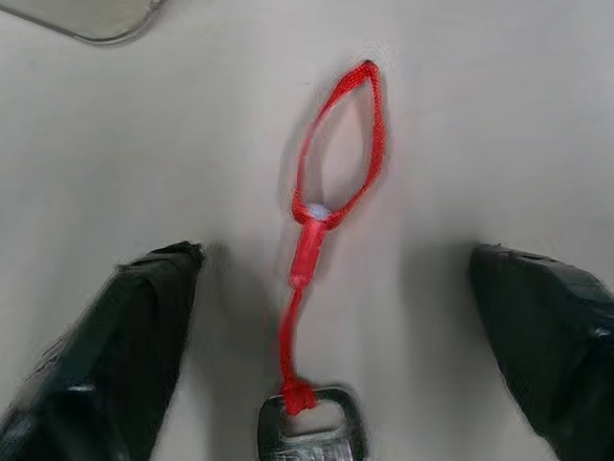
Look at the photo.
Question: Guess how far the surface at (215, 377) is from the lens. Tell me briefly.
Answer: Approximately 95 mm.

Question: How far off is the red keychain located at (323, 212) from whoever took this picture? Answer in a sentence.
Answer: I'd estimate 101 mm.

